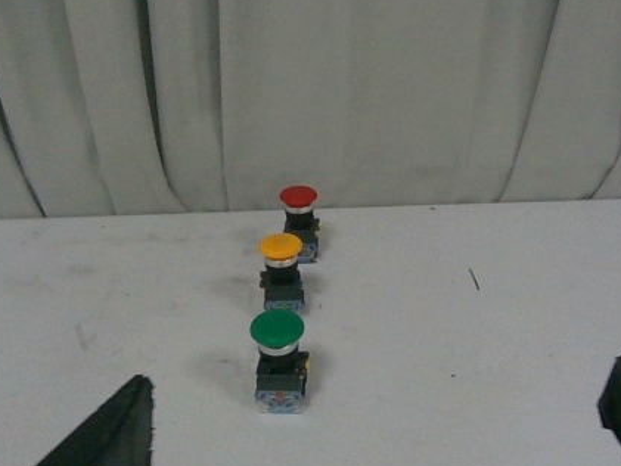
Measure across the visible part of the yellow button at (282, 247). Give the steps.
True size ≈ 3.6 cm
Endpoints: (260, 247), (301, 247)
Apparent size = 301 − 260 = 41 px
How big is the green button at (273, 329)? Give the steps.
True size ≈ 3.7 cm
Endpoints: (251, 329), (303, 329)
Apparent size = 303 − 251 = 52 px
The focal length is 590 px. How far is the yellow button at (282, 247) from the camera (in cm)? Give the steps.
Depth = focal length × true size ÷ apparent size = 590 × 3.6 ÷ 41 = 51.8 cm
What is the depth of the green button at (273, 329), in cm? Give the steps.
Depth = focal length × true size ÷ apparent size = 590 × 3.7 ÷ 52 = 42.0 cm
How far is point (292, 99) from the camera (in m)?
0.630
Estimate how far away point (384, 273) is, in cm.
60.0
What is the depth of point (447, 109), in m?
0.640
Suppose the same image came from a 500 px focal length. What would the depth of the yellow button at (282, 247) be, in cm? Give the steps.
Depth = focal length × true size ÷ apparent size = 500 × 3.6 ÷ 41 = 43.9 cm
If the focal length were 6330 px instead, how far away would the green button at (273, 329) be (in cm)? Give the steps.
Depth = focal length × true size ÷ apparent size = 6330 × 3.7 ÷ 52 = 450.4 cm
